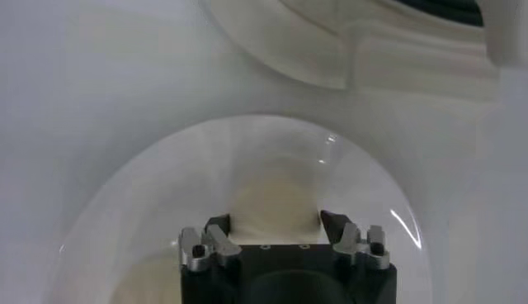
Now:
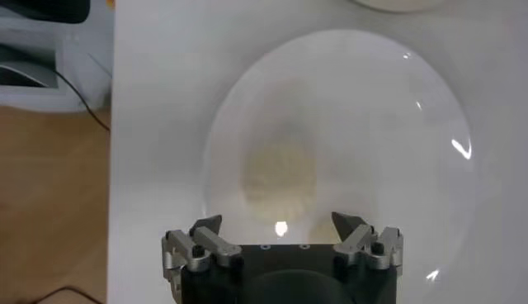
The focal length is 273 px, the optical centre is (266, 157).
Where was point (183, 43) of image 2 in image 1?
[49, 121]
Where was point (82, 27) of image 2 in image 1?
hidden
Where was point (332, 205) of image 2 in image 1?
out of view
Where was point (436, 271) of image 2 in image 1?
out of view
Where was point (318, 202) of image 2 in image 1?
out of view
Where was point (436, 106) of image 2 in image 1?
[383, 208]
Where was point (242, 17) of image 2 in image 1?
[133, 90]
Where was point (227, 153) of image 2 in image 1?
[92, 271]
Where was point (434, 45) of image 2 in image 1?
[387, 127]
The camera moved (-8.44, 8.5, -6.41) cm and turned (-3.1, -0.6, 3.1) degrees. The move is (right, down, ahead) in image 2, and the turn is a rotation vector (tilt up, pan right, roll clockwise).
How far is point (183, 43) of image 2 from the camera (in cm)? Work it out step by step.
Same point in image 1: (49, 121)
Lens distortion: small
With the camera's turn undone = (49, 121) rotated by (3.1, 0.6, -3.1) degrees = (50, 118)
Disparity in x = 50 - 183 = -133 px
Pixels from centre = 50 - 266 = -216 px
Depth = (focal length × move right - pixels from centre × move ahead) / disparity = (273 × (-8.44) - (-216) × (-6.41)) / (-133) = (-2304.12 - 1384.56) / (-133) = -3688.68 / (-133) = 27.7 cm
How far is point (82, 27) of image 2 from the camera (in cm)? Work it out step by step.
Same point in image 1: hidden, so can't triangulate
Depth ≈ 69.8 cm
